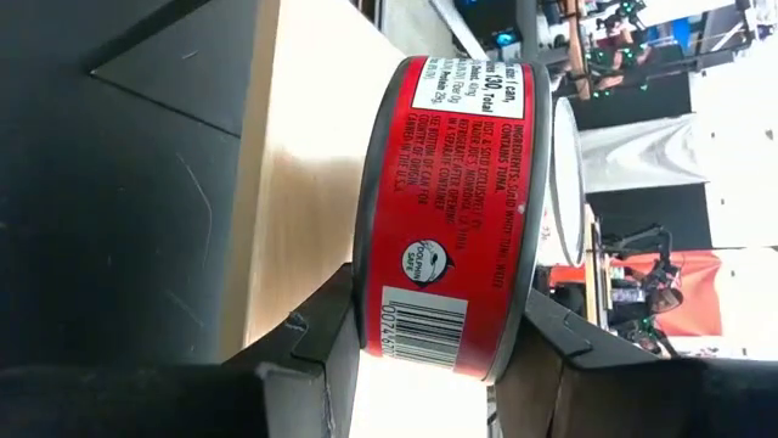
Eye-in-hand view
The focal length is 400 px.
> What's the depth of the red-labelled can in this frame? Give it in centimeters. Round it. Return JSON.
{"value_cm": 7}
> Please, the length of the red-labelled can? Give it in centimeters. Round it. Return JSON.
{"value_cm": 7}
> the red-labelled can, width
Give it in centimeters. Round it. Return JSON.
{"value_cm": 3}
